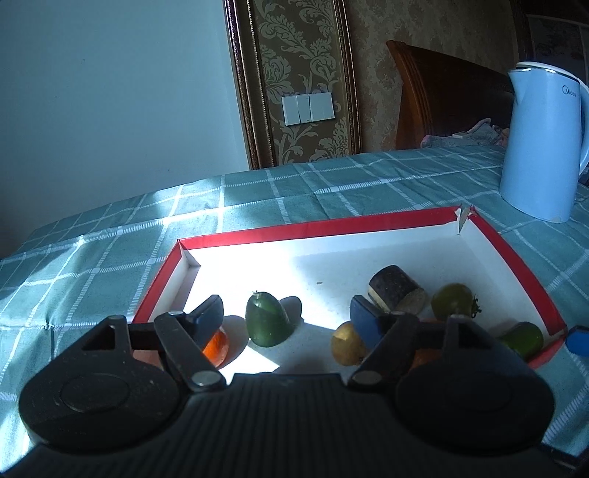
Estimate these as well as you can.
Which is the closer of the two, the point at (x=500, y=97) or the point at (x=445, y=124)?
point at (x=445, y=124)
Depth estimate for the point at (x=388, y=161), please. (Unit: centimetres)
51.8
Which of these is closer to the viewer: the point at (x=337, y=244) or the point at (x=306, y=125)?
point at (x=337, y=244)
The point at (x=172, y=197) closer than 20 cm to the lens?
no
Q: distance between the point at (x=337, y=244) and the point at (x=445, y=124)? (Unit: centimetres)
104.6
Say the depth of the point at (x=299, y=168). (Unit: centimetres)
54.0
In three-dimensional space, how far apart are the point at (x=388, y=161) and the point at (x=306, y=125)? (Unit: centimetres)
36.8
